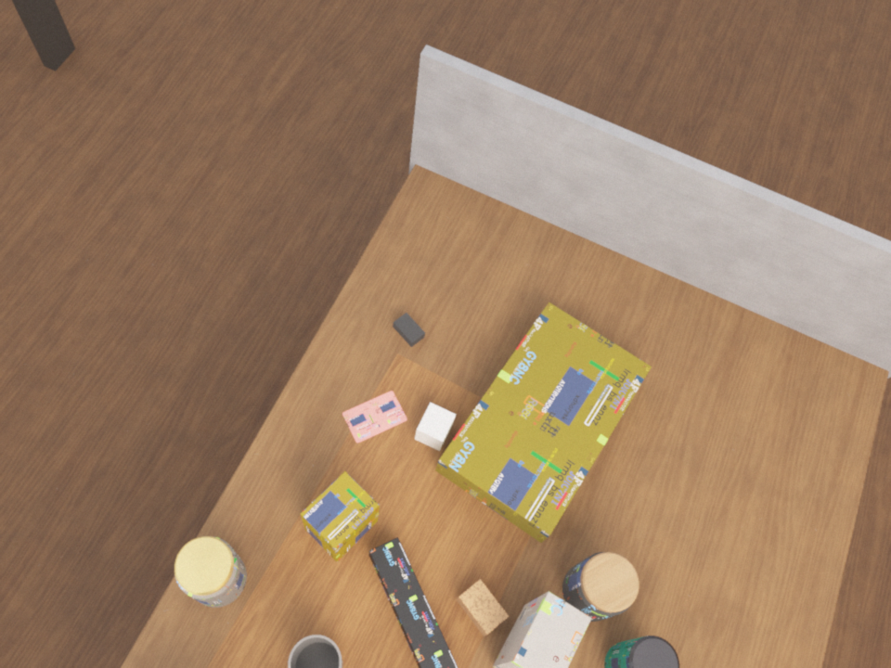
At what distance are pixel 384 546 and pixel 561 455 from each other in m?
0.286

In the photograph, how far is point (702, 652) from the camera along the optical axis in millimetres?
1165

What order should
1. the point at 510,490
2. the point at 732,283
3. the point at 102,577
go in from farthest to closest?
the point at 102,577 → the point at 732,283 → the point at 510,490

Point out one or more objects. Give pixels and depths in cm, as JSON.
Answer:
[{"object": "card", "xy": [374, 417], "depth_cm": 125.9}]

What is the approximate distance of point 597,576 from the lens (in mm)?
1084

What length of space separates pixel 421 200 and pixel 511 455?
19.40 inches

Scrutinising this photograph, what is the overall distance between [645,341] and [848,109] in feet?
5.360

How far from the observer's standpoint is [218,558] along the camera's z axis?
1031mm

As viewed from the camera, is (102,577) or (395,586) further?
(102,577)

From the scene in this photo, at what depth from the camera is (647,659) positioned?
1.037 meters

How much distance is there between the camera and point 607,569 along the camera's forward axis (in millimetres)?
1089

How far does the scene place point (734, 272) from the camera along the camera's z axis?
1.336 m

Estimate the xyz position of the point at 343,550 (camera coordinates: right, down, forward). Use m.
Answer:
(-0.141, 0.301, 1.137)

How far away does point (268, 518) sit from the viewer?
3.878ft

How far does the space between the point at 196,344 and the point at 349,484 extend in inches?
40.59

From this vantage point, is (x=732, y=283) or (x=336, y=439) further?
(x=732, y=283)

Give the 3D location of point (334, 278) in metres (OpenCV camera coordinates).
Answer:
(-0.286, -0.142, 2.108)

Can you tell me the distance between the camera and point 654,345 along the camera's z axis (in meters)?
1.358
